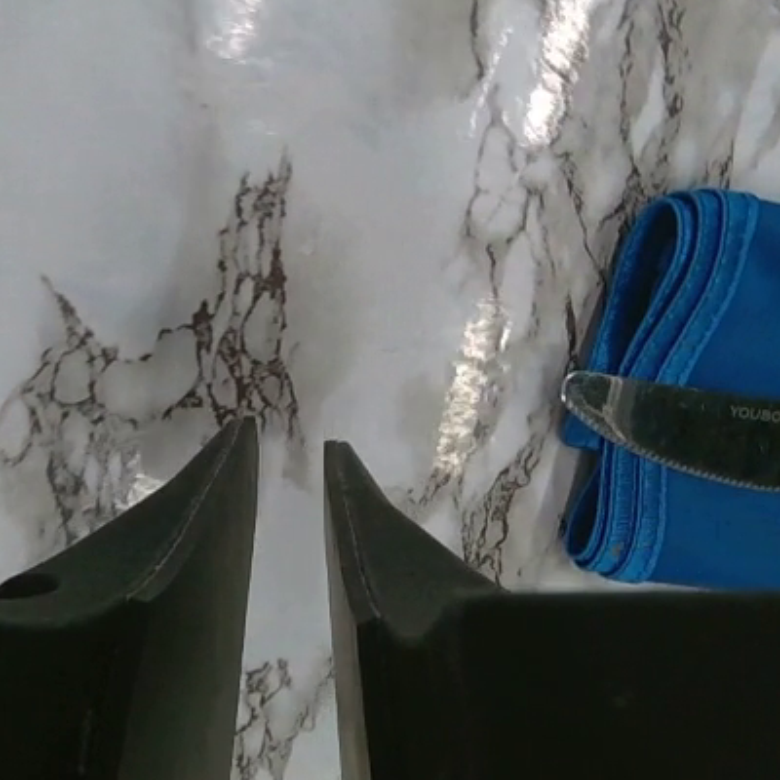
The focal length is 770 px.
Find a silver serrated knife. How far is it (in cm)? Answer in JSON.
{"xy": [747, 441], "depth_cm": 17.7}
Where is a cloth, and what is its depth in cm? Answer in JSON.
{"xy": [747, 295], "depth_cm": 16.5}
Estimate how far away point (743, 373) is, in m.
0.174
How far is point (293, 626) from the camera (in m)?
0.192
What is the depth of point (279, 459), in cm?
18.1
